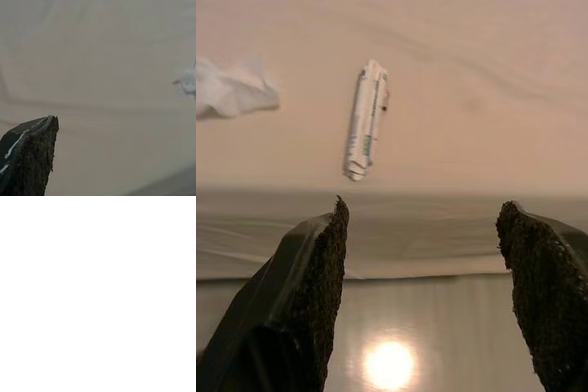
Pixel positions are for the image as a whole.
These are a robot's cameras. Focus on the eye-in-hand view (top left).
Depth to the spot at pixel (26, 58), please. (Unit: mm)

Roughly 477 mm.

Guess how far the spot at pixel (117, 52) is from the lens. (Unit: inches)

The camera is 17.0 in from the spot at pixel (117, 52).

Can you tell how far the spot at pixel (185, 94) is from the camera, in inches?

The depth is 14.1 in.

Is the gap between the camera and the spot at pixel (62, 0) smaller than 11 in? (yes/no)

No.

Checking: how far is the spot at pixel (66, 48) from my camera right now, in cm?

About 46.8 cm from the camera.

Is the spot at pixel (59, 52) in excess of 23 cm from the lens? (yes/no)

Yes.

